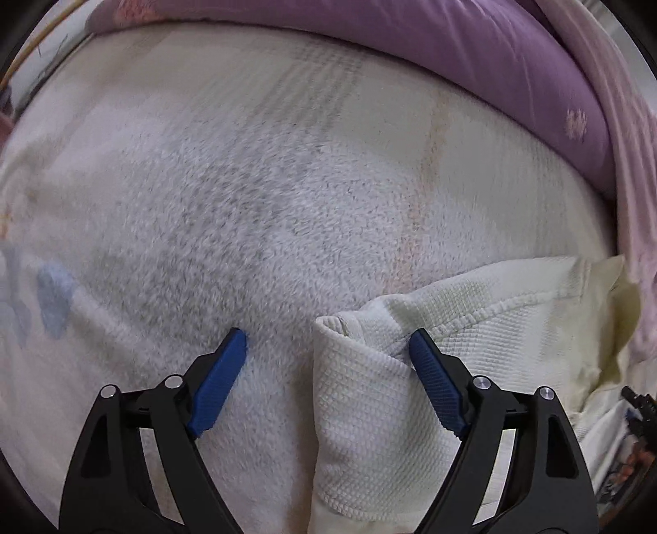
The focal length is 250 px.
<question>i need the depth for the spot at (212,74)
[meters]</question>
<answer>I'd estimate 0.139 meters.</answer>
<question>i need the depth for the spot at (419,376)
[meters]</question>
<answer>I'd estimate 0.099 meters.</answer>
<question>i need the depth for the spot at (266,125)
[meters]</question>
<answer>I'd estimate 0.135 meters.</answer>
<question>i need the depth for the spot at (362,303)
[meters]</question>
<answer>I'd estimate 0.123 meters.</answer>
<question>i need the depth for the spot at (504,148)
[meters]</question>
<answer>I'd estimate 0.153 meters.</answer>
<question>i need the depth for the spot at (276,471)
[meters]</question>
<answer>I'd estimate 0.105 meters.</answer>
